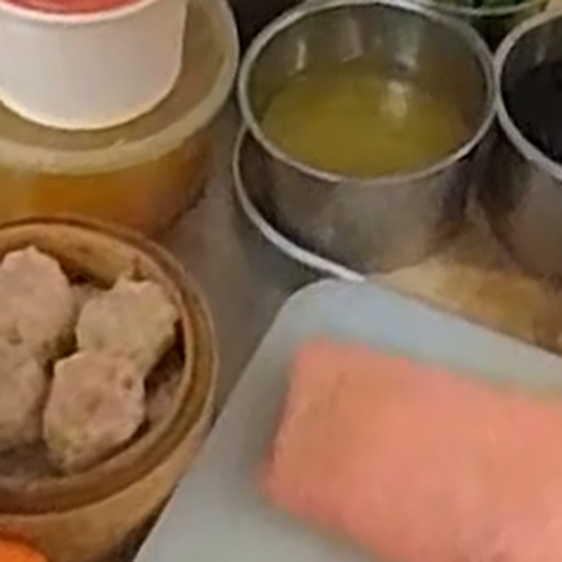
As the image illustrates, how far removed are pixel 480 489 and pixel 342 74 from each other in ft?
0.795

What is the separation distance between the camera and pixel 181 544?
1.834 feet

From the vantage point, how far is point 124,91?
652 mm

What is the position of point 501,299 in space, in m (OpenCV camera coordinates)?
(0.109, 0.009, 0.683)

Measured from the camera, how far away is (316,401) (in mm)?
592

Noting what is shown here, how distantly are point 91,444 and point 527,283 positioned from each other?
24.1 centimetres

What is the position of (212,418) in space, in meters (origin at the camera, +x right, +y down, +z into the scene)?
(-0.028, 0.057, 0.590)

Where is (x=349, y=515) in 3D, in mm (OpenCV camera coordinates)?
(27, 92, 561)

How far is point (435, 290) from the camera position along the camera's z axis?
2.258ft

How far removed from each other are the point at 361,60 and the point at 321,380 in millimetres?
190

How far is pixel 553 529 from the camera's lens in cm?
56.2

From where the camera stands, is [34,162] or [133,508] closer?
[133,508]

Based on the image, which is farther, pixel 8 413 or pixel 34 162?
pixel 34 162

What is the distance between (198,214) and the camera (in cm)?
71.5

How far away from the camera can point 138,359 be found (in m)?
0.589

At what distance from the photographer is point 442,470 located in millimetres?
573

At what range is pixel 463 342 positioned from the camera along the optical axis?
633mm

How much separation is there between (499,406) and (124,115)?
0.726 ft

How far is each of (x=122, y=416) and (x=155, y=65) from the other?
0.562ft
